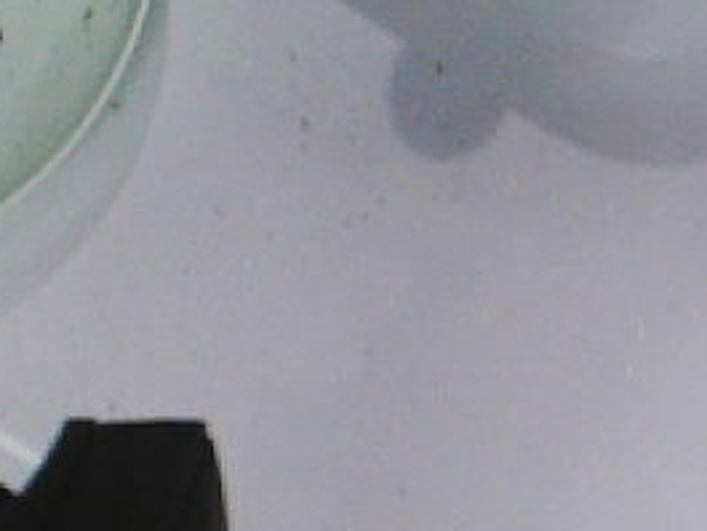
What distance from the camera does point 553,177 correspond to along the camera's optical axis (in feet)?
1.076

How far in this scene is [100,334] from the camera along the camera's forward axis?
13.01 inches

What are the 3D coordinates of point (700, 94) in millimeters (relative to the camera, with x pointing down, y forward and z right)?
(-43, 328, 88)

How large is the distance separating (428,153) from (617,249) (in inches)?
2.10

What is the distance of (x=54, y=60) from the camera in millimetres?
333

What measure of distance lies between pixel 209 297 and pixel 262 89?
54 mm

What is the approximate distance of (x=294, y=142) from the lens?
0.332 metres

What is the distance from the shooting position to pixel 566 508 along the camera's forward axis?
32.0 centimetres

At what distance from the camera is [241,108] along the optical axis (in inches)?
13.14

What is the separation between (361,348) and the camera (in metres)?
0.326

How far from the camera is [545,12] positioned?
1.091 feet

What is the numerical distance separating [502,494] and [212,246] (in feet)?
0.307

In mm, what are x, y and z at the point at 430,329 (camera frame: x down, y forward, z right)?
(16, 326, 19)

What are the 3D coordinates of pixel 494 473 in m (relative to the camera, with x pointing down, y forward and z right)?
(0.050, 0.322, 0.034)

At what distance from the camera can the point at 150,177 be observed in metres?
0.333

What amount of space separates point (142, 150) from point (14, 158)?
0.100 ft

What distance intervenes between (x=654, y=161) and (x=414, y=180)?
0.200 feet

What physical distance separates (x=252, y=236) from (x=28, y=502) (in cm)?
23.1
